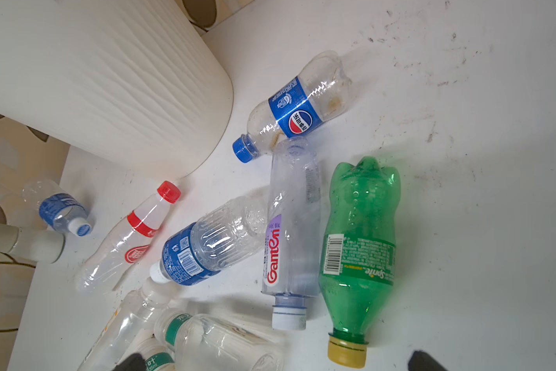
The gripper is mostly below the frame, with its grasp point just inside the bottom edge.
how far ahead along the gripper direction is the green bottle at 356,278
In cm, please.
around 10.1 centimeters

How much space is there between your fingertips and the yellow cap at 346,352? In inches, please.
around 5.1 inches

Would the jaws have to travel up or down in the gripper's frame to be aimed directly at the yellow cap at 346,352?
down

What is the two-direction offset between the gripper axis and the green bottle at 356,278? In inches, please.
right: 2.5 inches; down: 1.8 inches

